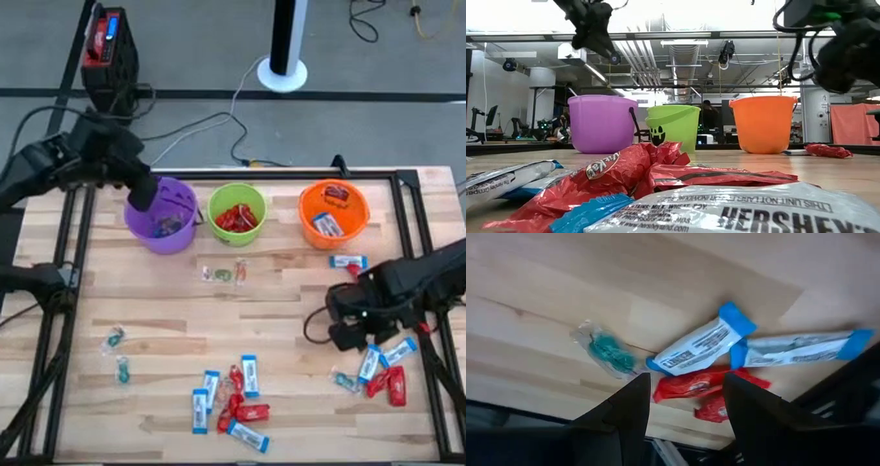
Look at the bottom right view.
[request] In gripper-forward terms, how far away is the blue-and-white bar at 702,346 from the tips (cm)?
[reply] 5 centimetres
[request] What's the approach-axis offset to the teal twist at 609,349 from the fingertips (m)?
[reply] 0.07 metres
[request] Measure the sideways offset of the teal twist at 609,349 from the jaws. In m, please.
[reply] left: 0.06 metres
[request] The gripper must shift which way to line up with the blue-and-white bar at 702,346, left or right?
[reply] right
